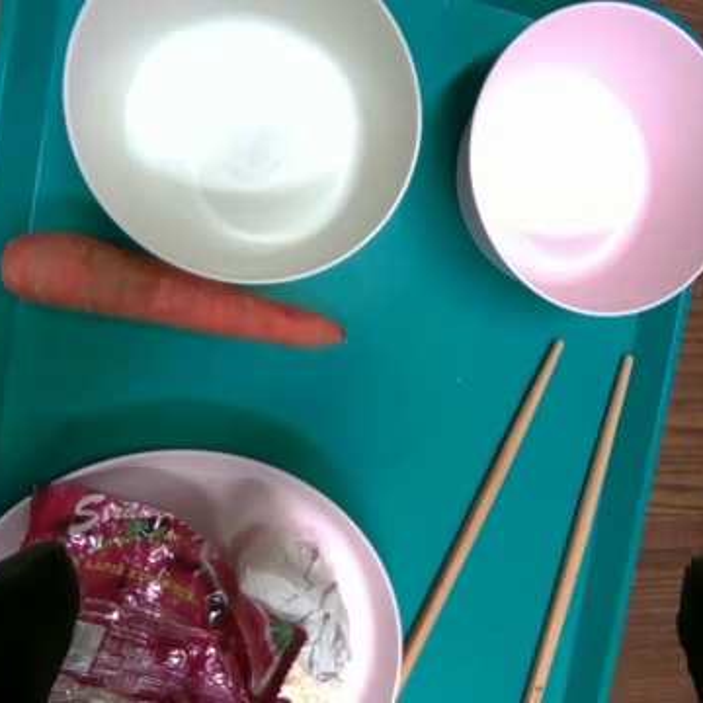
To get to the bowl at <247, 104>, what vertical direction in the photo does the teal tray at <375, 413> need to move in? up
In a straight line, is the red wrapper more than 20 in from where the gripper's fingertips are? Return a boolean. false
To get the plate at <225, 491> to the red wrapper, which way does it have to go in the frame: down or up? down
The plate at <225, 491> left of gripper? Return a boolean. true
If the goal is alignment with the bowl at <247, 104>, is the correct sideways move for the gripper right or left? left
To end up at the teal tray at <375, 413>, should the plate at <225, 491> be nudged left or right? right
